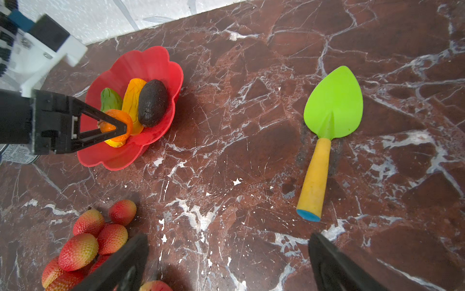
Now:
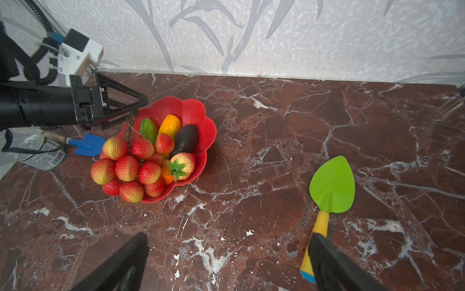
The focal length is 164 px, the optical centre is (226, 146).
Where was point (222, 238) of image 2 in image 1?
[207, 194]
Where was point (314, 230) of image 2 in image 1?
[312, 162]
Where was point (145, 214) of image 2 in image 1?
[126, 186]
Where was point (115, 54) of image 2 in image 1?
[71, 25]
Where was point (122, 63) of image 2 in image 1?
[83, 35]
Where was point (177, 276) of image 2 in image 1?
[164, 240]
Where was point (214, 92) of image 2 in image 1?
[183, 36]
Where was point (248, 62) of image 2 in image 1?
out of view
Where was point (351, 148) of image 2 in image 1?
[356, 55]
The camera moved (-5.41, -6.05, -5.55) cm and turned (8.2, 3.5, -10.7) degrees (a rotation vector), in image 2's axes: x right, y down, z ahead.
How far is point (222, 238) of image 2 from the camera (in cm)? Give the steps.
Same point in image 1: (207, 194)
Lens distortion: small, but non-square pixels can throw off triangulation
Depth by eye ≈ 30.3 cm
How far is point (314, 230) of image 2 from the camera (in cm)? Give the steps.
Same point in image 1: (312, 162)
Lens distortion: small, but non-square pixels can throw off triangulation
Depth by eye ≈ 27.0 cm
